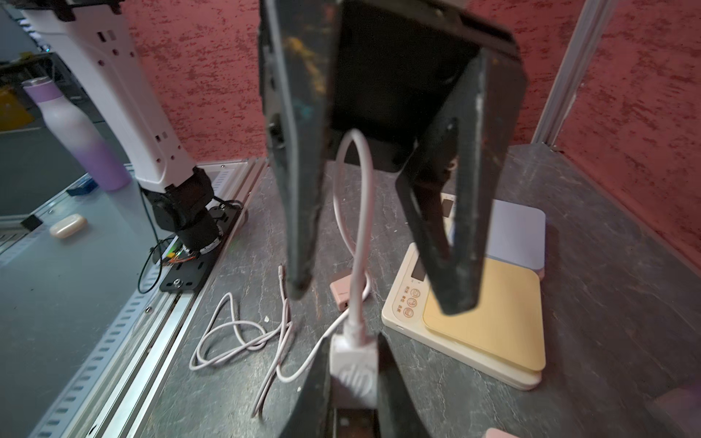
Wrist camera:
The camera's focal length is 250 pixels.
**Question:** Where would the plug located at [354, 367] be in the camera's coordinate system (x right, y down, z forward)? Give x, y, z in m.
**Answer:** (0.002, 0.042, 0.072)

